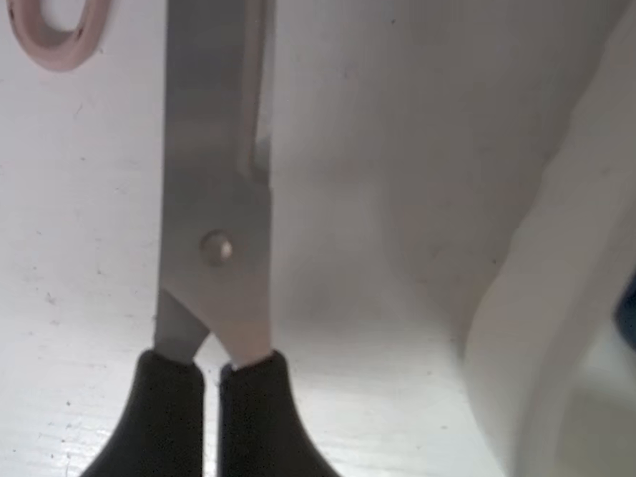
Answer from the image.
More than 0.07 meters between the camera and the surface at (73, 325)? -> yes
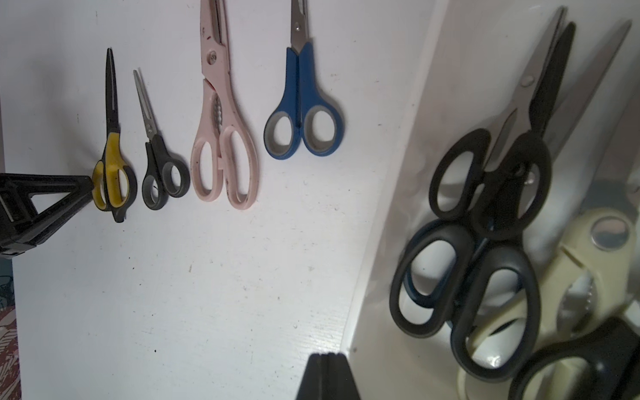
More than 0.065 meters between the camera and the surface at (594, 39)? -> yes
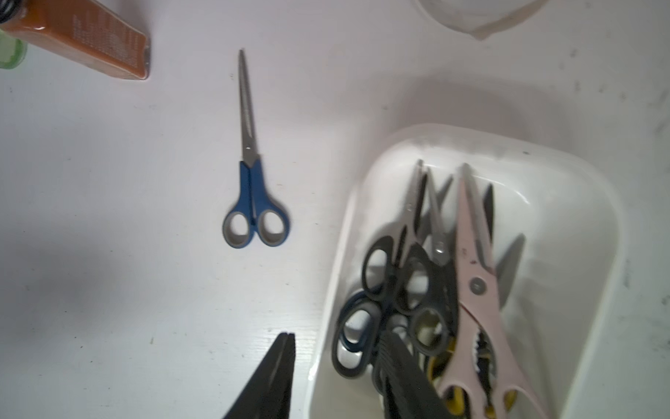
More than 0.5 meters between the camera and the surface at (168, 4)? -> no
